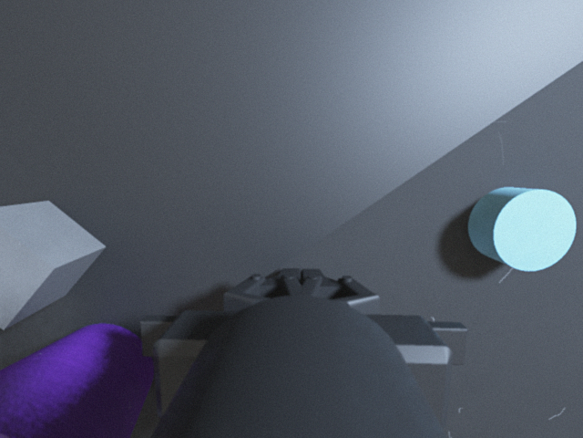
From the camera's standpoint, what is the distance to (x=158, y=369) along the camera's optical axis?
0.09m

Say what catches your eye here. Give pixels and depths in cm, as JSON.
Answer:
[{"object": "block", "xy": [39, 257], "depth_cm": 12.2}, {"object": "cylinder", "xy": [522, 227], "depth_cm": 14.0}, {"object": "cup", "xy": [77, 387], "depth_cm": 11.6}]

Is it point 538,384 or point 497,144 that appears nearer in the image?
point 497,144

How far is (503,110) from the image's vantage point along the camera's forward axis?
15.1 cm

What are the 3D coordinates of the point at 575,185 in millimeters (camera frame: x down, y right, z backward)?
(-17, 147, -158)

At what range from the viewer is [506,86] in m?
0.15

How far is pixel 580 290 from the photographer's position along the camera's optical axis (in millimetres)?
167

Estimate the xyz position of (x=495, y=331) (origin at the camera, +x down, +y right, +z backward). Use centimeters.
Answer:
(6.3, 11.4, -17.0)

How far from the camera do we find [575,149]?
0.508ft

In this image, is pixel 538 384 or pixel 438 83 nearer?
pixel 438 83

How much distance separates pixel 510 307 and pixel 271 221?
140mm

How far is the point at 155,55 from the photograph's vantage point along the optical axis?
144 millimetres

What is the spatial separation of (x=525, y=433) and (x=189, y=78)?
0.27m

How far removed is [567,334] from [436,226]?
0.329 ft

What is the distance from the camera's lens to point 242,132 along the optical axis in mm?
150

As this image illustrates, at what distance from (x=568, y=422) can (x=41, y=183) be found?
322 millimetres

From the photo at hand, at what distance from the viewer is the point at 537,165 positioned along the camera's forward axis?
15.6 centimetres
